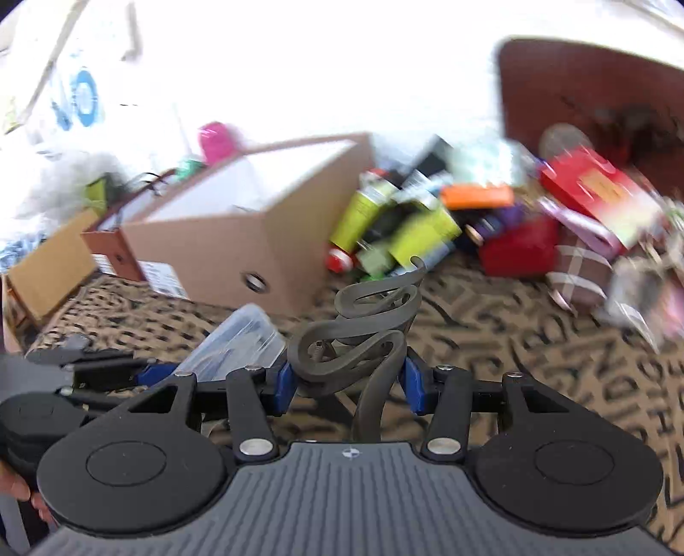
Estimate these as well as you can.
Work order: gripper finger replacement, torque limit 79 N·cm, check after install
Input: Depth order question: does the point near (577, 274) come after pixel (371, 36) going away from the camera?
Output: No
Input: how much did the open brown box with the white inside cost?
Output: Can't tell the box's price from a photo.
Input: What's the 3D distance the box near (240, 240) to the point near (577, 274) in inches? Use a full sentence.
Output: The actual distance between the box near (240, 240) and the point near (577, 274) is close to 12.1 in.
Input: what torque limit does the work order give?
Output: The work order gives a torque limit of 79 N·cm.
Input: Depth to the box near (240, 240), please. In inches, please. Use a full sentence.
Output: The z-distance from the camera to the box near (240, 240) is 10.8 in.
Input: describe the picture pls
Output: A gripper with grey curved fingers faces a patterned surface holding open boxes and a pile of colorful packaged items.
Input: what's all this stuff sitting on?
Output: A tan and black patterned cloth
